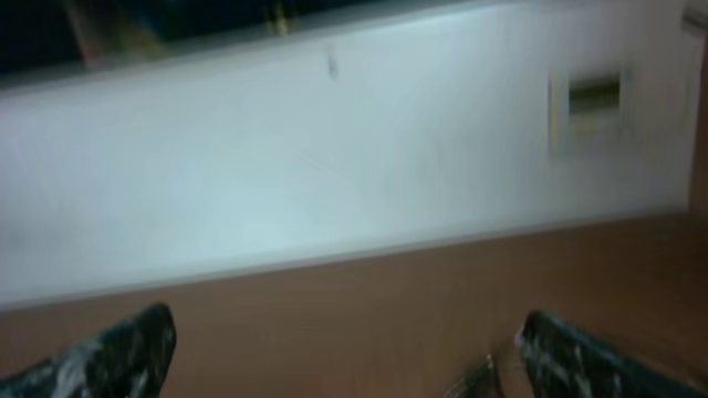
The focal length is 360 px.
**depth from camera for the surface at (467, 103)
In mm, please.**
About 584 millimeters.

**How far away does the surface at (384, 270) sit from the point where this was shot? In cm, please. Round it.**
That's 58 centimeters.

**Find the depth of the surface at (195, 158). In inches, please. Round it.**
I'd say 24 inches.

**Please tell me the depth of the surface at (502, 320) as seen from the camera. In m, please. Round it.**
Close to 0.43 meters.

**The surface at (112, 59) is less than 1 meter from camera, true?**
Yes.

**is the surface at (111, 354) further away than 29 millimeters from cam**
Yes.

